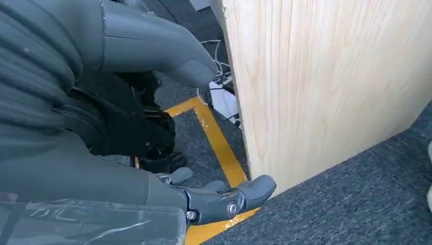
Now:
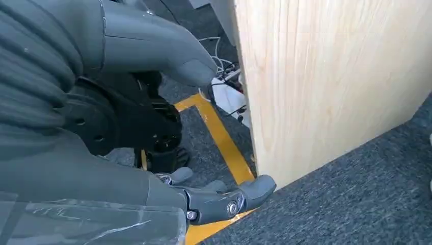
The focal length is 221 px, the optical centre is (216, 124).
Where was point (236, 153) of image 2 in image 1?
[232, 159]
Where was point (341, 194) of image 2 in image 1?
[336, 203]
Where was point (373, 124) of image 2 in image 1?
[370, 133]
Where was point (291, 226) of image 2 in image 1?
[285, 234]
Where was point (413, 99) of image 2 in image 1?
[411, 109]
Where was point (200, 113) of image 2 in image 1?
[198, 116]
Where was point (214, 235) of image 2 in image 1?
[207, 241]
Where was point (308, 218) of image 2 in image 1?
[303, 226]
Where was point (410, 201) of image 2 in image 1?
[406, 212]
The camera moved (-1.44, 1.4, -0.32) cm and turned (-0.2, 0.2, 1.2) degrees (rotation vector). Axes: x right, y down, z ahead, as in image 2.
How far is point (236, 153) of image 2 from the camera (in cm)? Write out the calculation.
Same point in image 1: (232, 159)
Lens distortion: small
Corrected for the turn = (232, 159) rotated by (0.2, -0.2, -1.2) degrees = (232, 158)
Shift in y = 158 - 153 = 5 px, too small to triangulate
Depth by eye ≈ 78.9 cm
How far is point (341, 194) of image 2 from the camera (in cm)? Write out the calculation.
Same point in image 1: (336, 203)
Lens distortion: small
Corrected for the turn = (336, 203) rotated by (0.2, -0.2, -1.2) degrees = (336, 199)
Shift in x = 336 - 341 = -5 px, too small to triangulate
Depth by eye ≈ 63.8 cm
